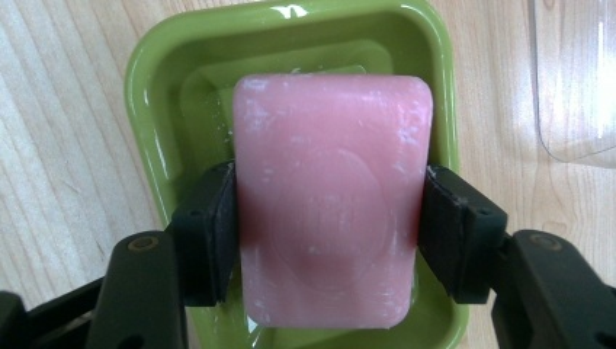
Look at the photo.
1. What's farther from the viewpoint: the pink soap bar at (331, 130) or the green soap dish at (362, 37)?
The green soap dish
